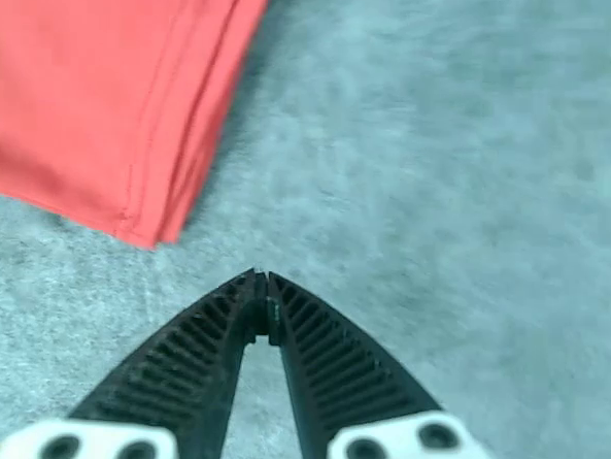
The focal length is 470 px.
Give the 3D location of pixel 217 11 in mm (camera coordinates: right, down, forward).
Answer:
(-33, -81, 173)

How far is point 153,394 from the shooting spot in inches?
3.43

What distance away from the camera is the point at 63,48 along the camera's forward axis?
0.18m

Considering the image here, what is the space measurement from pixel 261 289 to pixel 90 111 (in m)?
0.12

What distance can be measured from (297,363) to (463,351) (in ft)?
0.60

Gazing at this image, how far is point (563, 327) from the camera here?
0.26m

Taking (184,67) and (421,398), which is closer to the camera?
(421,398)

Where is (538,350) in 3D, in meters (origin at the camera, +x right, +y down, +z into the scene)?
(0.126, 0.065, 0.259)

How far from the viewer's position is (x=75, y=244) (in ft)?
0.70

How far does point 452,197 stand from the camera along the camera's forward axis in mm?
225

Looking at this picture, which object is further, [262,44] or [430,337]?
[430,337]

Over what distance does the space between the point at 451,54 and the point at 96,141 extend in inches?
6.11

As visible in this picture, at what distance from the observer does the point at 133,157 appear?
19.5 centimetres

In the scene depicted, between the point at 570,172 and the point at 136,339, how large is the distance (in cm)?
22.5

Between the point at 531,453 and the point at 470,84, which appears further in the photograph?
the point at 531,453

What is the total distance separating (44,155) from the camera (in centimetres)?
19.6

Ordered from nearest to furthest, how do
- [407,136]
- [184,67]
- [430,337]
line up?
[184,67], [407,136], [430,337]

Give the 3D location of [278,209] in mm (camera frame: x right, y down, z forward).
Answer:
(-13, -9, 218)

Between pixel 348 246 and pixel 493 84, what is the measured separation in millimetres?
97

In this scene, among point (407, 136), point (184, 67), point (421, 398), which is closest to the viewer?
point (421, 398)

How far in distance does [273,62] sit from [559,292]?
0.19 metres

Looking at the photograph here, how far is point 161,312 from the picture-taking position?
8.99 inches

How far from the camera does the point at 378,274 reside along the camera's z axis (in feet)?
0.77
